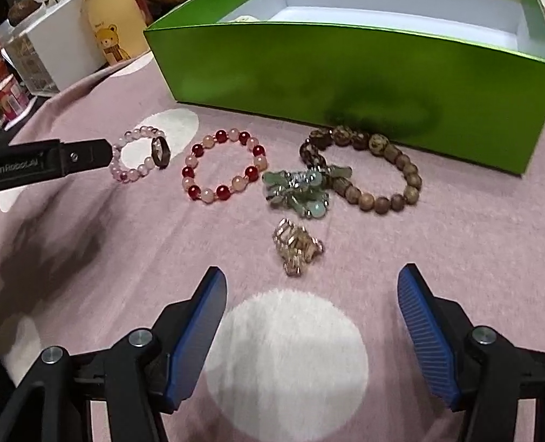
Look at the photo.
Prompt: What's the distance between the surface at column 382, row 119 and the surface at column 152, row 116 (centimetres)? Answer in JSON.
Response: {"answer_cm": 19.7}

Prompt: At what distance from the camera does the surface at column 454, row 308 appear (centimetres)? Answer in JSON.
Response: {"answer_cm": 8.6}

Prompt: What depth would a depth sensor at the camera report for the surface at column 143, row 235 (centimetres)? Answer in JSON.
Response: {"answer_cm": 19.2}

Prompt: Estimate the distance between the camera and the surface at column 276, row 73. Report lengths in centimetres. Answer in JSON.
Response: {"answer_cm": 18.5}

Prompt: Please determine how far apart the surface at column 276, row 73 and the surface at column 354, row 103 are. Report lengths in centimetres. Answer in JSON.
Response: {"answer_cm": 5.1}

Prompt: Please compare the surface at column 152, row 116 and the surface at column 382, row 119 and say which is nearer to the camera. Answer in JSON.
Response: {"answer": "surface at column 382, row 119"}

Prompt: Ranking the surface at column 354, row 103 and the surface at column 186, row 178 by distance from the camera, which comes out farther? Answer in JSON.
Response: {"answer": "surface at column 186, row 178"}

